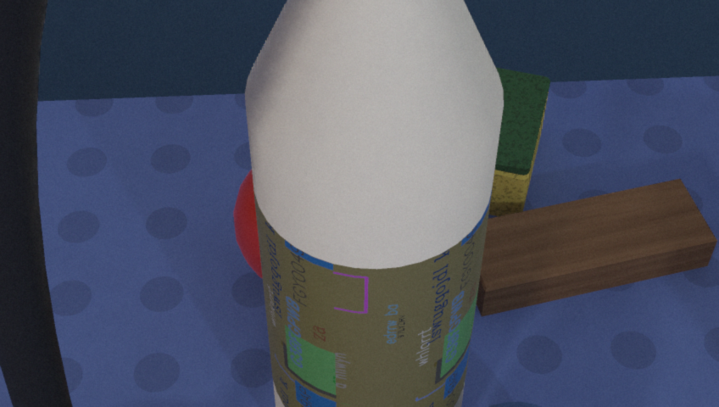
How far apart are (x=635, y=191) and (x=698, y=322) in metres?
0.066

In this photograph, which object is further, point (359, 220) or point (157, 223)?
point (157, 223)

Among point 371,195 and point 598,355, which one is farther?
point 598,355

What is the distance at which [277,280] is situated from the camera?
37.3 cm

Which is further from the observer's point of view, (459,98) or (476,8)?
(476,8)

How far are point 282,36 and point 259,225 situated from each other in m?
0.076

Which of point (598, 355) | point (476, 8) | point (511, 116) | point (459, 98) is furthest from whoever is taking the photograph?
point (476, 8)

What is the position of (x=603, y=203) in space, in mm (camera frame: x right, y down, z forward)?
(112, 0, 529)

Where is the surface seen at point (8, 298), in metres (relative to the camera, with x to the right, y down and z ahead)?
(-0.076, 0.020, 0.250)

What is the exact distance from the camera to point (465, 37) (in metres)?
0.313

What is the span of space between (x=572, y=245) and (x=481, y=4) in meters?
0.500

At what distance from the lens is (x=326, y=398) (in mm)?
406

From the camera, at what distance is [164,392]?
0.488m

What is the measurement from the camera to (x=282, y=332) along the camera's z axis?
396mm

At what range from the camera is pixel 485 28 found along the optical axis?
998 mm

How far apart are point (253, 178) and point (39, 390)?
98 millimetres

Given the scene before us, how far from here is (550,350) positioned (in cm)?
50.2

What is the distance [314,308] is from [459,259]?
4.9 centimetres

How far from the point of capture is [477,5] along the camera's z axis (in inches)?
38.51

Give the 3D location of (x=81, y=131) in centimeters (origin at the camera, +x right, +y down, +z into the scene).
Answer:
(-14.1, -3.7, 58.6)

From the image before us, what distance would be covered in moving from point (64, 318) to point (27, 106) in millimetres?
333

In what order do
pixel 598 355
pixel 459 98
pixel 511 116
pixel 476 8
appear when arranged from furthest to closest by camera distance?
pixel 476 8
pixel 511 116
pixel 598 355
pixel 459 98

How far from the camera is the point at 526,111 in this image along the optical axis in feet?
1.778
